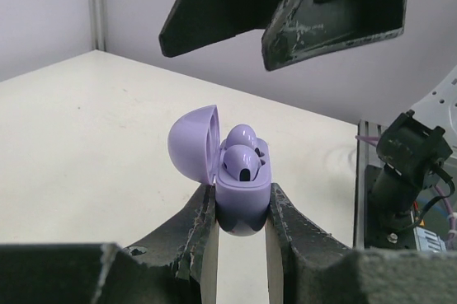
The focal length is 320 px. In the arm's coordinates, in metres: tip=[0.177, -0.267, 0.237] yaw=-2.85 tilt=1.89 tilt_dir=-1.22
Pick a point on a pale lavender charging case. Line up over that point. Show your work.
Pale lavender charging case: at (196, 152)
Where the gripper would land: (243, 190)
Error right in the picture ~ -0.020 m
Error up in the picture ~ -0.025 m (measured in the arm's xy plane; from this camera angle, the point appears above the landing spot)
Picture right, in the arm's axes = (cos(yaw), sin(yaw)) = (cos(-2.85), sin(-2.85)) = (-0.958, -0.287)
Picture up, in the arm's axes = (-sin(yaw), cos(yaw)) = (0.287, -0.958)
Move = error right * picture right + error up * picture up = -0.020 * (-0.958, -0.287) + (-0.025) * (0.287, -0.958) = (0.012, 0.030) m
New position = tip + move = (0.177, -0.267) + (0.012, 0.030) = (0.189, -0.237) m
Distance to move = sqrt(0.012**2 + 0.030**2) = 0.032 m
Lined up already (within 0.02 m)? 0.032 >= 0.02, so no
